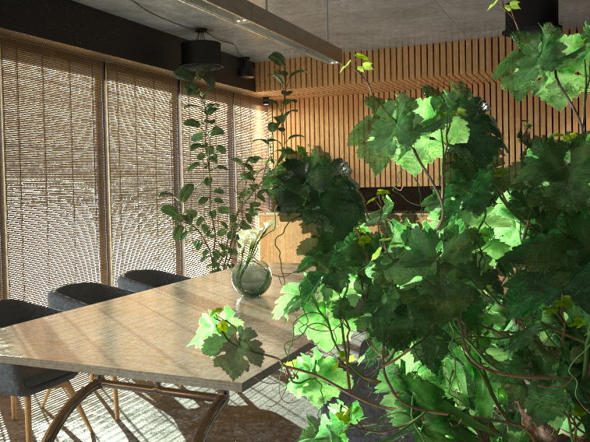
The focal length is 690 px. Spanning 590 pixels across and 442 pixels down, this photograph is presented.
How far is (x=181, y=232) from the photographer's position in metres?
8.25

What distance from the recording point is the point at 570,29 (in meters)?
8.40

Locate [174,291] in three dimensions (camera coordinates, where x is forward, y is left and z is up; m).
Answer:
(5.23, 0.92, -0.54)

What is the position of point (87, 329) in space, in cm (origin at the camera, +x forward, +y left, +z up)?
(388, 118, -62)

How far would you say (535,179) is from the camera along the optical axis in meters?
0.76

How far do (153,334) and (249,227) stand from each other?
5.35 m

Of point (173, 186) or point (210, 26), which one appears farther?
point (173, 186)

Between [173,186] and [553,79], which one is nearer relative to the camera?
[553,79]

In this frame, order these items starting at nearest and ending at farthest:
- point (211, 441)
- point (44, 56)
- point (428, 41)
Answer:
point (211, 441)
point (44, 56)
point (428, 41)

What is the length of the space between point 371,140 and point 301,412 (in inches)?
184

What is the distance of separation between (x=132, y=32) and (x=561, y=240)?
7.11m

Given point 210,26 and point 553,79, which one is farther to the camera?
point 210,26

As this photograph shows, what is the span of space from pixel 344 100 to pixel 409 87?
112 centimetres

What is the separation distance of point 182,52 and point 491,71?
387 cm

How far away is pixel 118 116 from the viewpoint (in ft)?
24.2

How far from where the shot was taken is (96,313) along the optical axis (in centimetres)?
435

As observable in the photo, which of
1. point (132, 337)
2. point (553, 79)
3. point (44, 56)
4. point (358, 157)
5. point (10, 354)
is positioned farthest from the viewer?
point (44, 56)

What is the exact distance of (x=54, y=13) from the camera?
6107mm

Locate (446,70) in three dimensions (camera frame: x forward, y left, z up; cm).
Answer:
(898, -194, 194)

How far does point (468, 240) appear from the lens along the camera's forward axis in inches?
27.2

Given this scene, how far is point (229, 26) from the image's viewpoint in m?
7.60

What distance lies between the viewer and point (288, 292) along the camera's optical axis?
1.03 m

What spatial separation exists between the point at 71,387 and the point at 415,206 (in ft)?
22.4
